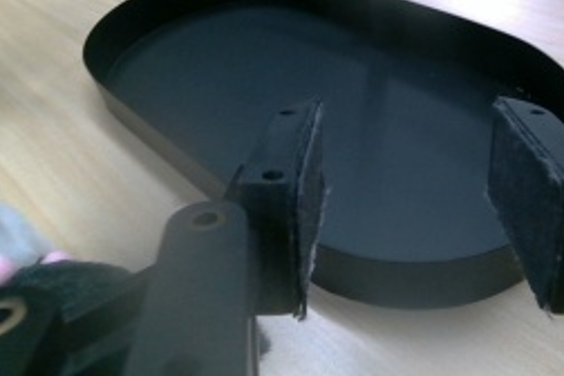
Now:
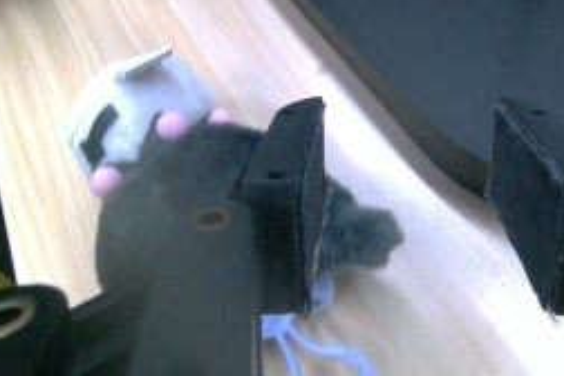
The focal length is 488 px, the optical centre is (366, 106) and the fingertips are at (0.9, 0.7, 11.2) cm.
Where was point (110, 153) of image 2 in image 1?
out of view
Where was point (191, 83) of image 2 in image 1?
[21, 227]
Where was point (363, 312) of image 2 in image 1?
out of view
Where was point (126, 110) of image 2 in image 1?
out of view
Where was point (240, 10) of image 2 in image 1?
[85, 156]
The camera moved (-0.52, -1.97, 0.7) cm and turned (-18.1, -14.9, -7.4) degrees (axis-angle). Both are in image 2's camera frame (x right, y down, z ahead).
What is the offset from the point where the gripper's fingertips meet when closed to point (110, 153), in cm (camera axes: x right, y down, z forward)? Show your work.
In image 1: out of view, so can't triangulate
Depth ~ 16.8 cm
Right of the camera = (x - centre x) * depth / focal length = (110 - 366) * 16.8 / 488 = -8.8 cm
Down from the camera = (y - centre y) * depth / focal length = (153 - 106) * 16.8 / 488 = 1.6 cm
From the fingertips = (right, down, depth) - fingertips = (-8.8, 1.6, 16.8) - (0.9, 0.7, 11.2) = (-9.7, 0.9, 5.6) cm
Between the fingers? no
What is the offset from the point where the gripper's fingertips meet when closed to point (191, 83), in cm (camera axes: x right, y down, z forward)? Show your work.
In image 1: (21, 227)
Lens distortion: small
With the camera's turn undone = (21, 227) rotated by (18.1, 14.9, 7.4) degrees = (187, 33)
Shift in y = 33 - 83 = -50 px
Pixels from centre = 33 - 106 = -73 px
Depth = (focal length * move down - pixels from centre * move ahead) / shift = (488 * (-1.97) - (-73) * 0.7) / (-50) = (-961.36 - (-51.1)) / (-50) = -910.26 / (-50) = 18.2 cm
Right of the camera = (x - centre x) * depth / focal length = (191 - 366) * 18.2 / 488 = -6.5 cm
Down from the camera = (y - centre y) * depth / focal length = (83 - 106) * 18.2 / 488 = -0.9 cm
From the fingertips = (right, down, depth) - fingertips = (-6.5, -0.9, 18.2) - (0.9, 0.7, 11.2) = (-7.4, -1.6, 7.0) cm
Between the fingers? no
